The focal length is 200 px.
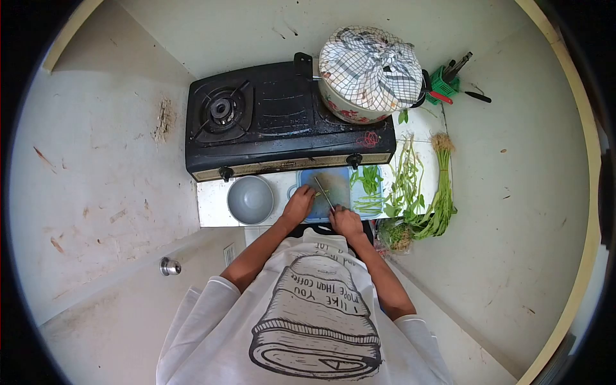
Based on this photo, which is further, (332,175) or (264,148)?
(332,175)

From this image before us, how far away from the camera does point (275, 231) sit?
543mm

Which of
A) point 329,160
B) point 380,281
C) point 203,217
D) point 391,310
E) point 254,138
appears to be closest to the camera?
point 391,310

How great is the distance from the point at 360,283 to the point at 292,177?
42.8 centimetres

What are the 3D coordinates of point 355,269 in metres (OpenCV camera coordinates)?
(0.100, 0.163, 0.433)

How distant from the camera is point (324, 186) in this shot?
67.0cm

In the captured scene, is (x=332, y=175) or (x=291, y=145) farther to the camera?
(x=332, y=175)

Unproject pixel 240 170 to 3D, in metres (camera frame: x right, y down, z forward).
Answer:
(-0.235, -0.094, 0.607)

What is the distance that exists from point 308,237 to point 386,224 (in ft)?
2.426

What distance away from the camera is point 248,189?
679 mm

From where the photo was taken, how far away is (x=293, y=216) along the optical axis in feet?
1.909

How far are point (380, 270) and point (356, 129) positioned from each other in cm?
41.9

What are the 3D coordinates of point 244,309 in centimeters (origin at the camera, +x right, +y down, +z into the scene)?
(-11.0, 17.8, 27.0)

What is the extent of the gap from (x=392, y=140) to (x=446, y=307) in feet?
2.604

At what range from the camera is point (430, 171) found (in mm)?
721

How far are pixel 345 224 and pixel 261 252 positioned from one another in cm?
26.6

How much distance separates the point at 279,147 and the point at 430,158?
615 mm

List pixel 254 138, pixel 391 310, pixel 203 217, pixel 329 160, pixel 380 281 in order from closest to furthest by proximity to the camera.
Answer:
pixel 391 310, pixel 380 281, pixel 254 138, pixel 329 160, pixel 203 217

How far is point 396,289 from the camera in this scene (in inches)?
16.02

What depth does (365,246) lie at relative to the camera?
54.3 cm

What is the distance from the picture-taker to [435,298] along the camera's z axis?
0.784 meters

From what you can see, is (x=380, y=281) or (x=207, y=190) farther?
(x=207, y=190)

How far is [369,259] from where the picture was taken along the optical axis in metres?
0.503
